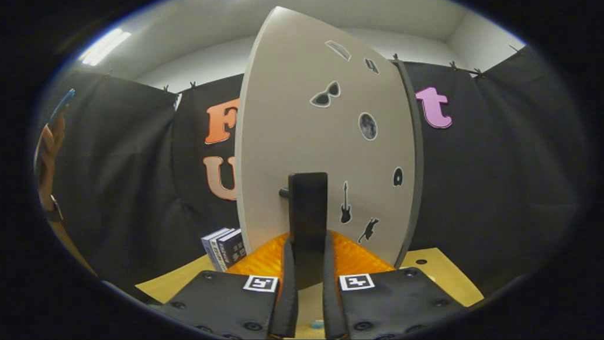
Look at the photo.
which one closer to camera, pixel (445, 84) or pixel (176, 102)? Answer in a sentence. Weighing pixel (445, 84) against pixel (176, 102) for camera distance, the nearer is pixel (445, 84).
Let me check the distance from pixel (169, 103) to pixel (445, 84). Use centimetres. Answer in a sentence. The distance from pixel (169, 103) to pixel (445, 84) is 177.6 centimetres.
Compare the depth of pixel (378, 41) and pixel (166, 264). Which is farther? Answer in a sentence. Comparing how far pixel (378, 41) and pixel (166, 264) are from the camera, the farther is pixel (378, 41).
Depth to pixel (169, 103), please. Use centimetres. Answer in a sentence. By my estimate, pixel (169, 103) is 109.9 centimetres from the camera.
Estimate how far pixel (166, 264) lies from pixel (176, 102) in the physical scene. Use centimetres. Answer in a sentence. The Euclidean distance from pixel (176, 102) to pixel (166, 264) measures 133.4 centimetres.
